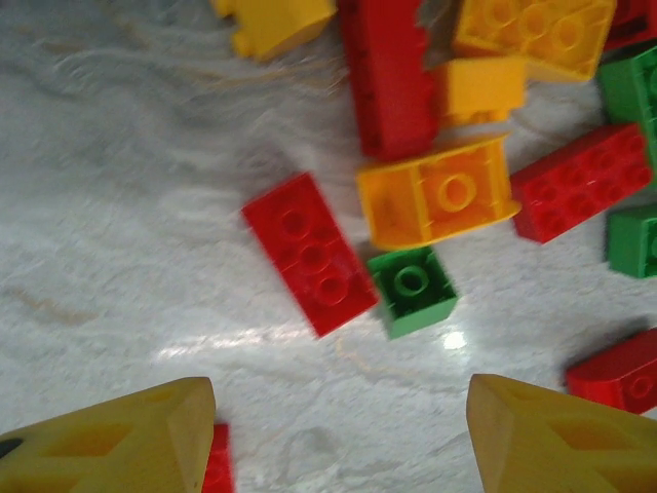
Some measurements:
**Question:** To back the gripper away from the orange-yellow brick @ column 559, row 35 along the image's horizontal axis, should it move left or right?
[1] left
[2] right
**Answer:** 1

**Question:** If I nudge the gripper to the left, will it move away from the green brick @ column 632, row 226?
[1] Yes
[2] No
**Answer:** 1

**Question:** From the green brick @ column 632, row 226, which vertical direction in the image leads to the orange-yellow brick @ column 559, row 35? Select up or down.
[1] up
[2] down
**Answer:** 1

